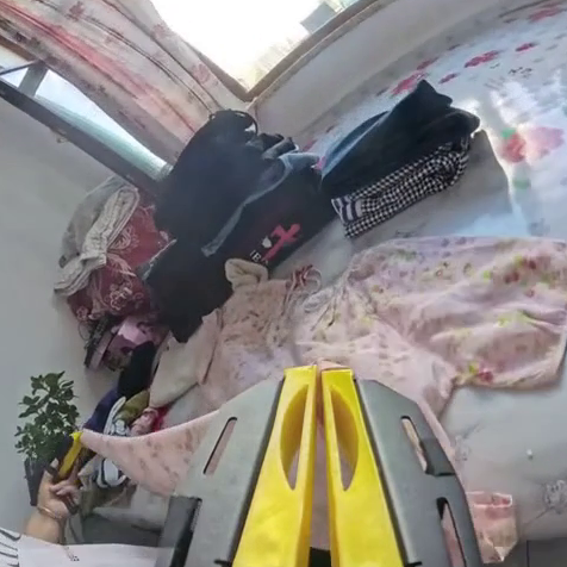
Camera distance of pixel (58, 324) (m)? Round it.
Estimated at 1.89 m.

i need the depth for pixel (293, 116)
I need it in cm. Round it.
I'd estimate 206 cm.

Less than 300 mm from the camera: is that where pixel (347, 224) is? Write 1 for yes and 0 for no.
0

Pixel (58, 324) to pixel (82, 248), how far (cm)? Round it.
The distance is about 53 cm.

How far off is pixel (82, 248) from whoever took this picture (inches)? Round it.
About 71 in from the camera.

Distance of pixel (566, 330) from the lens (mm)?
About 319 mm.

